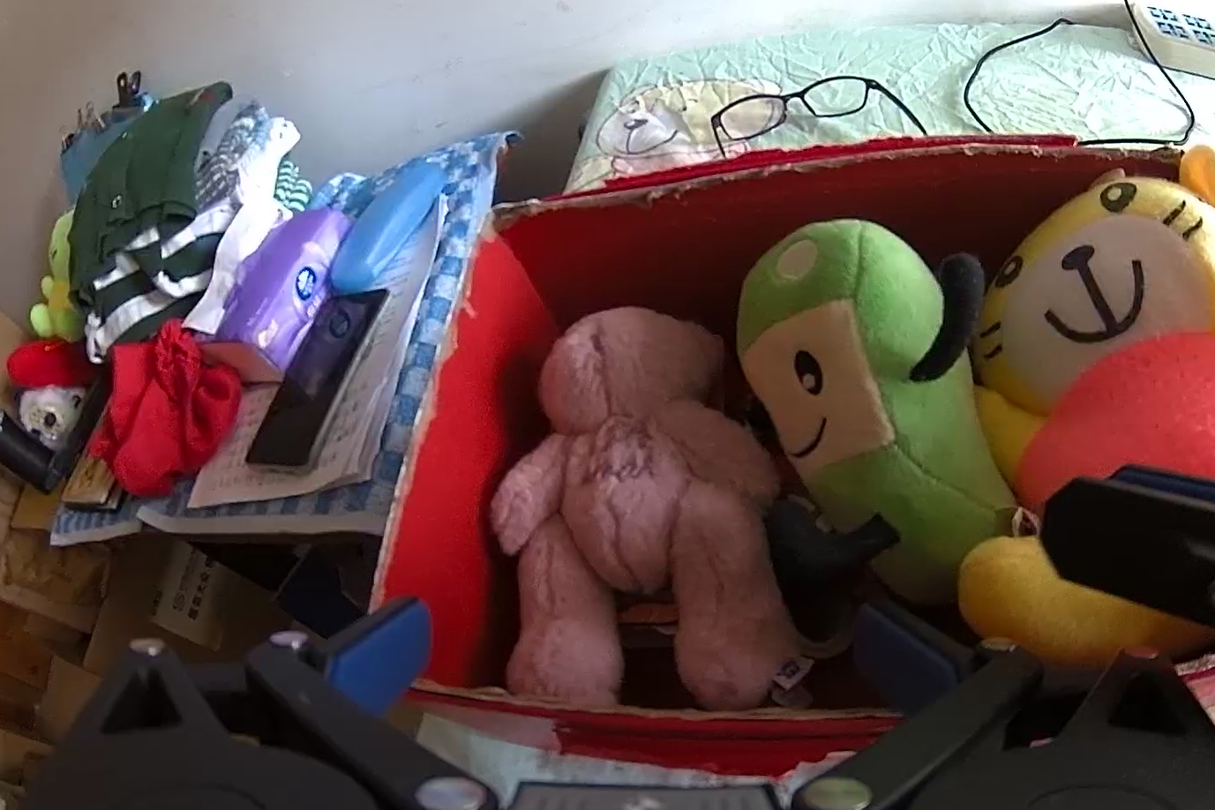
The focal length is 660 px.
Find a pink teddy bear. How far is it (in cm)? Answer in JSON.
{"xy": [627, 476], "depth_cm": 21.6}
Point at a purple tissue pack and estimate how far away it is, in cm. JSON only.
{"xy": [292, 288], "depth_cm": 46.1}
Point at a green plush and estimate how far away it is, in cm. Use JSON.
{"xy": [866, 386], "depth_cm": 17.9}
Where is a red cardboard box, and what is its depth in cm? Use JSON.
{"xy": [468, 476], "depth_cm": 22.2}
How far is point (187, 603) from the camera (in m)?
1.00
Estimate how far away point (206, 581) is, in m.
1.05
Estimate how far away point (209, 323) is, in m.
0.44
